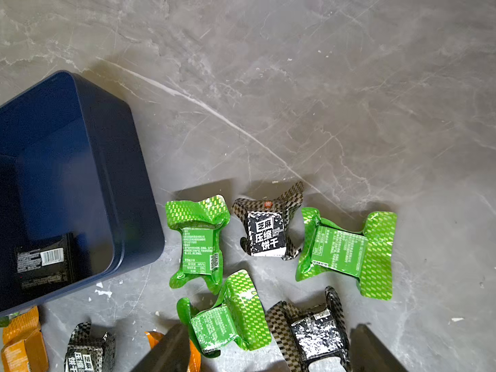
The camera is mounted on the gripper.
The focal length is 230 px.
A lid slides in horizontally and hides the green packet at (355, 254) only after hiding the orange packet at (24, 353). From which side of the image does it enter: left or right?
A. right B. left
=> B.
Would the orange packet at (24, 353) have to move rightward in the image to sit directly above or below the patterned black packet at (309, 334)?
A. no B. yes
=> B.
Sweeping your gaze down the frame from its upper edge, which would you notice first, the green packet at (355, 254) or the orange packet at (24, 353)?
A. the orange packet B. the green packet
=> B.
